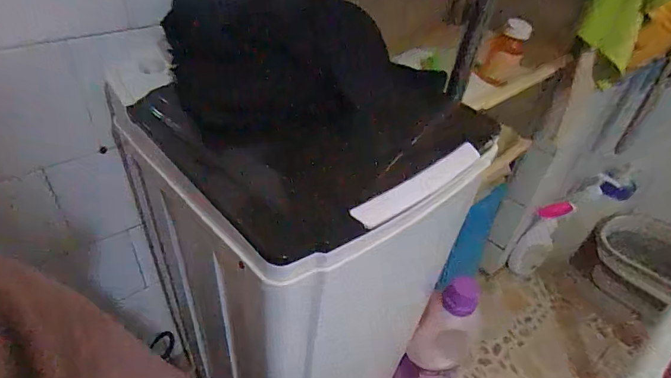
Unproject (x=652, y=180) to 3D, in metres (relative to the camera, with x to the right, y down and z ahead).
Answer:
(0.854, -0.021, 1.167)

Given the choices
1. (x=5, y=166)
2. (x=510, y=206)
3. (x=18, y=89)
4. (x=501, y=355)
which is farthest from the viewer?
(x=510, y=206)

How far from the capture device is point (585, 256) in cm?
113.0

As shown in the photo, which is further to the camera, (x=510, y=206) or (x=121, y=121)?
(x=510, y=206)

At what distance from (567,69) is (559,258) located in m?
0.584

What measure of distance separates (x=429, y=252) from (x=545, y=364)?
57.6 cm

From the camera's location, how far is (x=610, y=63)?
655 mm

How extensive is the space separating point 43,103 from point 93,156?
0.299ft

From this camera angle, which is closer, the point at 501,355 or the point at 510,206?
the point at 501,355

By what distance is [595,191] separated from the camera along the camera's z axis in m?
1.111

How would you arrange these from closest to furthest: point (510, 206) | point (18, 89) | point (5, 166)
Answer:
point (18, 89) < point (5, 166) < point (510, 206)

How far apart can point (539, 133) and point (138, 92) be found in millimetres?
786

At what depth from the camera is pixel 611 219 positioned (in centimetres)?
113.6

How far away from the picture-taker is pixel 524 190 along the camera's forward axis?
103.1 centimetres

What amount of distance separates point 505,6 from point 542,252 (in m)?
0.689

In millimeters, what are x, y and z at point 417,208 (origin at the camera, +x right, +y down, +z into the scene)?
(75, 19, 378)

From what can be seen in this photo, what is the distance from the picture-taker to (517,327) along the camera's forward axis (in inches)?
39.83

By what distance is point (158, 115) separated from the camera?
1.597ft

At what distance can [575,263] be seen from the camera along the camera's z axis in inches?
44.45

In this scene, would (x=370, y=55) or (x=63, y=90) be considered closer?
(x=63, y=90)

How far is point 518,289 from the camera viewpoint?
108.6cm

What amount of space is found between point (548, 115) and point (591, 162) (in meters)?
0.344

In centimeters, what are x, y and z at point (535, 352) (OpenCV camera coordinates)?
(46.2, 38.4, 96.9)
